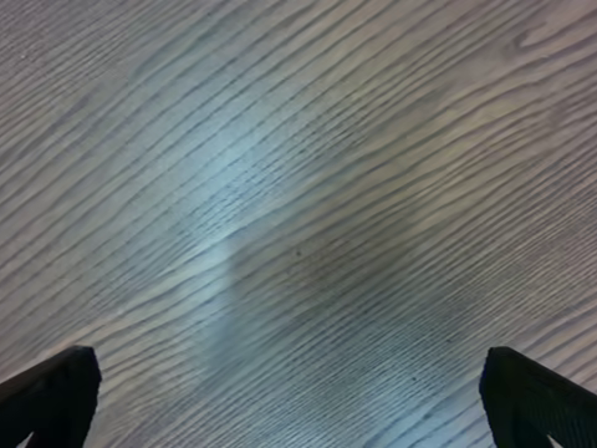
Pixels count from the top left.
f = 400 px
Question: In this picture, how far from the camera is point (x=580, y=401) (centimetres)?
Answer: 6.7cm

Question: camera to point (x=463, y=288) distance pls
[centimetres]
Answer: 26.4cm

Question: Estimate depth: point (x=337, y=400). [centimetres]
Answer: 26.4cm

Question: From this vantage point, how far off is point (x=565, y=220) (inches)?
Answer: 10.4in

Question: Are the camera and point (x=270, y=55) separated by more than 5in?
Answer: Yes

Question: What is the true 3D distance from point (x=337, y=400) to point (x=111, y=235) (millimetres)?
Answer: 180mm

